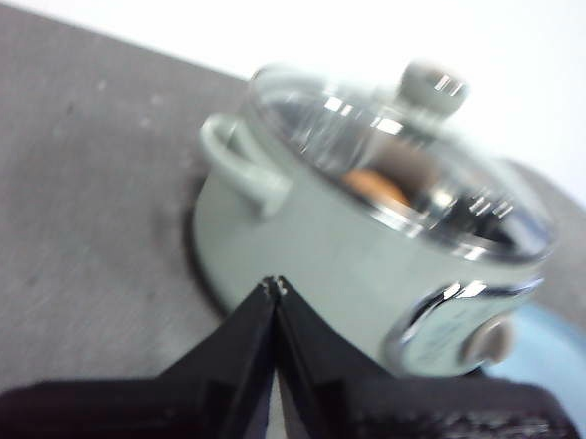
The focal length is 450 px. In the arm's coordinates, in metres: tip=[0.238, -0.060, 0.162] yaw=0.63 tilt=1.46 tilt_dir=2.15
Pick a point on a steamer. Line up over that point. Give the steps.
Steamer: at (347, 249)
Where the gripper would land: below the image
Error right in the image ≈ 0.057 m
Error up in the image ≈ 0.098 m
Image right, in the arm's axes = (cos(yaw), sin(yaw)) = (cos(0.63), sin(0.63)) = (0.808, 0.589)
Image up, in the arm's axes = (-sin(yaw), cos(yaw)) = (-0.589, 0.808)
Move = error right × image right + error up × image up = 0.057 × (0.808, 0.589) + 0.098 × (-0.589, 0.808) = (-0.012, 0.113) m
New position = tip + move = (0.238, -0.060) + (-0.012, 0.113) = (0.226, 0.053) m
Length of the move = √((-0.012)² + 0.113²) = 0.114 m
Lined up already (within 0.02 m)? 0.114 ≥ 0.02, so no
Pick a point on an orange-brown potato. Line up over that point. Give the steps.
Orange-brown potato: at (377, 183)
Where the gripper would land: below the image
Error right in the image ≈ 0.102 m
Error up in the image ≈ 0.214 m
Image right, in the arm's axes = (cos(yaw), sin(yaw)) = (cos(0.63), sin(0.63)) = (0.808, 0.589)
Image up, in the arm's axes = (-sin(yaw), cos(yaw)) = (-0.589, 0.808)
Move = error right × image right + error up × image up = 0.102 × (0.808, 0.589) + 0.214 × (-0.589, 0.808) = (-0.044, 0.233) m
New position = tip + move = (0.238, -0.060) + (-0.044, 0.233) = (0.194, 0.173) m
Length of the move = √((-0.044)² + 0.233²) = 0.237 m
Lined up already (within 0.02 m)? 0.237 ≥ 0.02, so no
